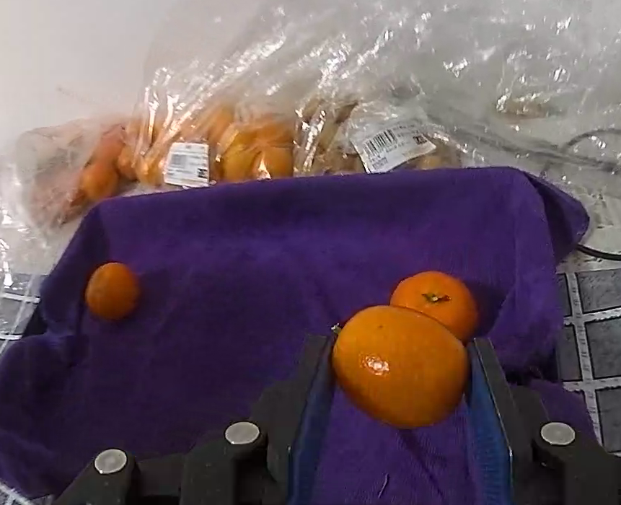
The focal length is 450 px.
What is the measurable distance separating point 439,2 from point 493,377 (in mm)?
291

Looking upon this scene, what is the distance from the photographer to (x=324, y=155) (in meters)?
0.315

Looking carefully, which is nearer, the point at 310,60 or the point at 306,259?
the point at 306,259

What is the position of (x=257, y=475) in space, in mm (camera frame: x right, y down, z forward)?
(-11, 41, 74)

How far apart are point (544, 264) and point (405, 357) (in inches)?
5.09

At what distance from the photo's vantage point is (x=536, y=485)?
2.48 inches

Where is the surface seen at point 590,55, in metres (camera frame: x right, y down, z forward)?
(0.201, -0.147, 0.257)

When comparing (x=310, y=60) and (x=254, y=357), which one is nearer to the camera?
(x=254, y=357)

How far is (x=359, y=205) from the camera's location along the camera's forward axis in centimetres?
27.5

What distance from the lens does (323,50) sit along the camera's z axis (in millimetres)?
340

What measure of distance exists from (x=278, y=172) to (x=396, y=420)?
268 mm

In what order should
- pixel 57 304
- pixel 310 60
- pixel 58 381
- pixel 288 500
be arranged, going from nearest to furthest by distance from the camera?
pixel 288 500 < pixel 58 381 < pixel 57 304 < pixel 310 60

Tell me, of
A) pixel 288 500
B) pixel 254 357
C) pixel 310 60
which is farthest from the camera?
pixel 310 60

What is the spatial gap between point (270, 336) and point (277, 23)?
0.256m

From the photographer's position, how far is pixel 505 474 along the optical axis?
0.066 meters

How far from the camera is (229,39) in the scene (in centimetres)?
35.8

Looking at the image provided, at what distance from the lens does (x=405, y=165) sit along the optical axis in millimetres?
295

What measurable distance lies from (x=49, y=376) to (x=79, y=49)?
0.359 meters

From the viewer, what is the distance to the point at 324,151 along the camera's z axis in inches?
12.43

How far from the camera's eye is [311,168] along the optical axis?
322 millimetres

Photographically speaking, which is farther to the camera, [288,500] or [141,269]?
[141,269]

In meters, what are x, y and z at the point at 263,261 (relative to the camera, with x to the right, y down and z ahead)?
(-0.031, 0.006, 0.292)
